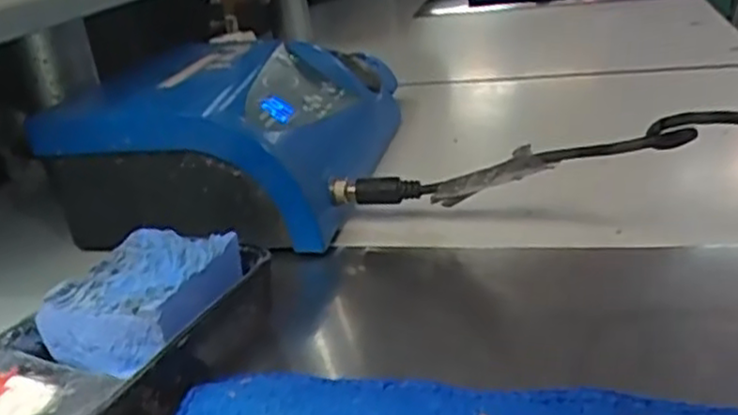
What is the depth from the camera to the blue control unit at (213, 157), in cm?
48.5
